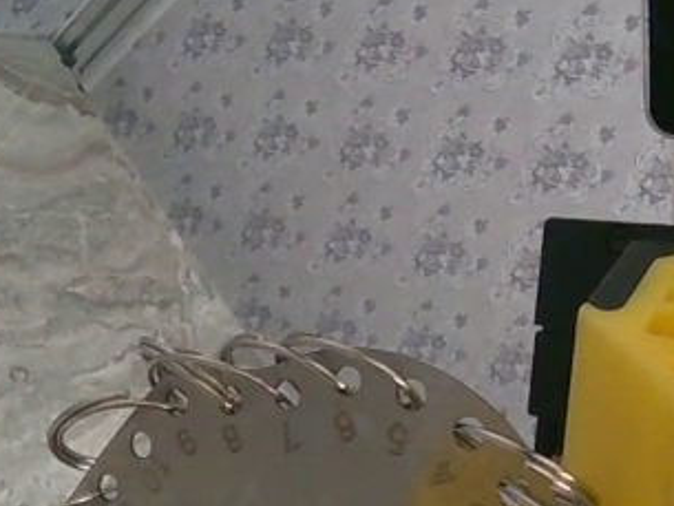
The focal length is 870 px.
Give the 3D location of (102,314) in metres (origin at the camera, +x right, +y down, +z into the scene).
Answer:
(-0.170, 0.046, 0.649)

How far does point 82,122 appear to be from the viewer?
0.769 meters

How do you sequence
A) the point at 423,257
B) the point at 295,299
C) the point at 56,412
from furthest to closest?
1. the point at 295,299
2. the point at 423,257
3. the point at 56,412

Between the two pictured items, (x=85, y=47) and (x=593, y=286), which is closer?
(x=593, y=286)

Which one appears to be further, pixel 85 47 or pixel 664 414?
pixel 85 47

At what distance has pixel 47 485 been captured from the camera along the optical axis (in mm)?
528

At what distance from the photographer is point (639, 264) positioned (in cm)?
14.4

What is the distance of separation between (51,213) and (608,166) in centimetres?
43.4

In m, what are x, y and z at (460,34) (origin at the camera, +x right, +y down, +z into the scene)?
(0.103, -0.181, 0.718)

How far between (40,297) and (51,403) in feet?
0.275

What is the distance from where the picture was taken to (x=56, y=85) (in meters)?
0.776

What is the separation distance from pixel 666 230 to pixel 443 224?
58.3 centimetres

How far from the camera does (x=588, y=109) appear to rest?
68.3 cm

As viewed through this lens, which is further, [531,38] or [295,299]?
[295,299]

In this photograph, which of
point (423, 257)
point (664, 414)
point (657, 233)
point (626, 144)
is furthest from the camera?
point (423, 257)

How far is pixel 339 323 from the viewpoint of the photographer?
81.0cm

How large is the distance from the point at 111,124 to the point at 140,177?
12.0 cm

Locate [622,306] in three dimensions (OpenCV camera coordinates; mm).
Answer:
(43, 8, 127)

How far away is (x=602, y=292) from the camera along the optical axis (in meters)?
0.133

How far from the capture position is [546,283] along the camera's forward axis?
0.182 metres

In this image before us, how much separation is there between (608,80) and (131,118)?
0.458m

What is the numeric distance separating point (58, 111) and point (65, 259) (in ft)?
0.542

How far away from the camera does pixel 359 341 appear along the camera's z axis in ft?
2.639
